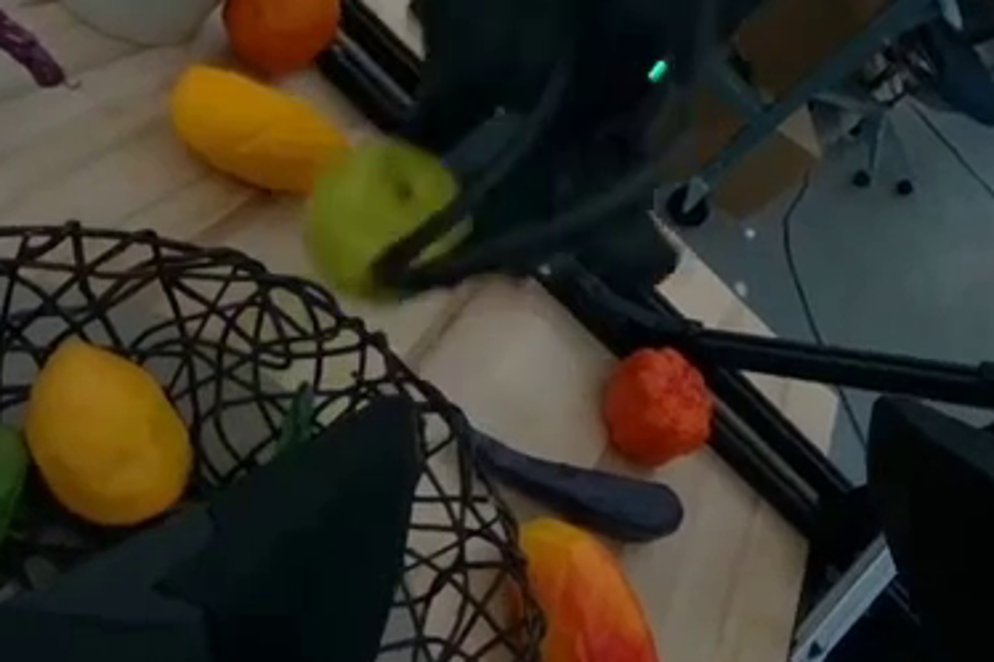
Q1. For a two-finger grasp, how wide is the yellow lemon seen at 104,429 (inches)? No need to be exact. Format: JSON
A1. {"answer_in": 3}

